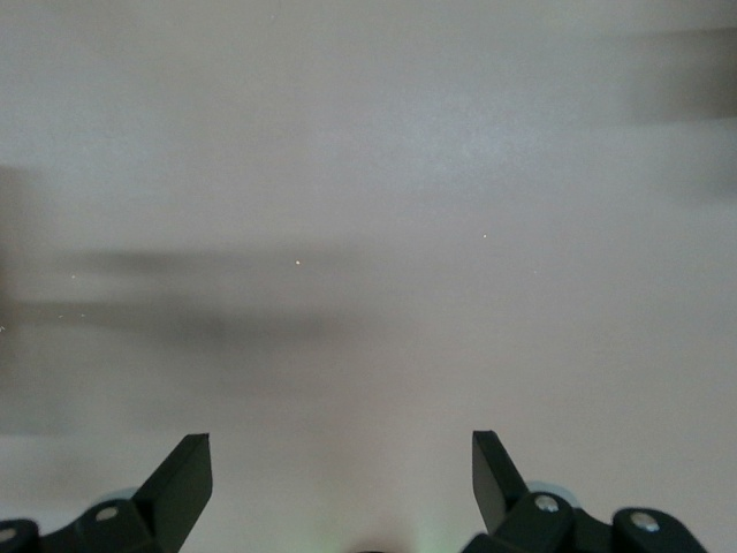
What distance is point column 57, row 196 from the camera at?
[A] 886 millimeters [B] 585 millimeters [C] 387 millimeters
[B]
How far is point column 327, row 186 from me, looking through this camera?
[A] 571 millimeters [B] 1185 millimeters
[A]
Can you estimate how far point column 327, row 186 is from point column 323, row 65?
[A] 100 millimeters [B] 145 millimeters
[B]
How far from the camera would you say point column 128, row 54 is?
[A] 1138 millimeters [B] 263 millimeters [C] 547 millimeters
[C]
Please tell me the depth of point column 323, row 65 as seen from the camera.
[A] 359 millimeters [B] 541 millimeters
[B]
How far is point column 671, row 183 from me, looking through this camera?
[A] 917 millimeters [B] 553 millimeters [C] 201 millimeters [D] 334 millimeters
[B]
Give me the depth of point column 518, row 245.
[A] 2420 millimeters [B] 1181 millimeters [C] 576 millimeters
[C]
